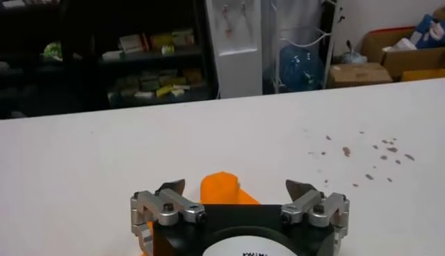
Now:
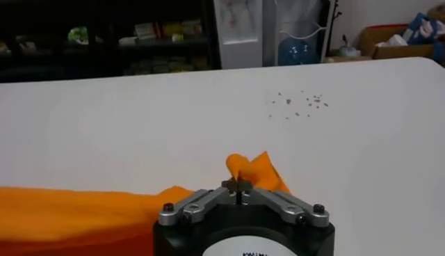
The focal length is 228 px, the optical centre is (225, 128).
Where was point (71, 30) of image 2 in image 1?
[48, 45]
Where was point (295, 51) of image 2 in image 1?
[297, 60]
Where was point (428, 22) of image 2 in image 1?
[438, 24]
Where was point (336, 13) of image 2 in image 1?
[339, 17]
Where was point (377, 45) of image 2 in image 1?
[384, 50]
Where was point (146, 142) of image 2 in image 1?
[125, 245]
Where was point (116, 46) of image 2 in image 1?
[98, 63]
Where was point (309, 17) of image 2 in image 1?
[309, 22]
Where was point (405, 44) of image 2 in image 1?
[414, 48]
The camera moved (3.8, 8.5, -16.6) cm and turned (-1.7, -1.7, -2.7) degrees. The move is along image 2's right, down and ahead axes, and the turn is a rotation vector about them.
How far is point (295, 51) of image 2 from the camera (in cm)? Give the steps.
In image 1: (297, 60)
Lens distortion: small
Corrected for the turn = (297, 60) rotated by (1.7, 1.7, 2.7) degrees = (309, 56)
Disparity in x = 309 − 295 = 14 px
Pixels from centre = 309 − 225 = 84 px
Depth = (focal length × move right − pixels from centre × move ahead) / disparity = (228 × 3.8 − 84 × (-16.6)) / 14 = (866.4 − (-1394.4)) / 14 = 2260.8 / 14 = 161.5 cm
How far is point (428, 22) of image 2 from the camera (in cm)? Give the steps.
In image 1: (438, 24)
Lens distortion: small
Corrected for the turn = (438, 24) rotated by (1.7, 1.7, 2.7) degrees = (459, 23)
Disparity in x = 459 − 428 = 31 px
Pixels from centre = 459 − 225 = 234 px
Depth = (focal length × move right − pixels from centre × move ahead) / disparity = (228 × 3.8 − 234 × (-16.6)) / 31 = (866.4 − (-3884.4)) / 31 = 4750.8 / 31 = 153.3 cm
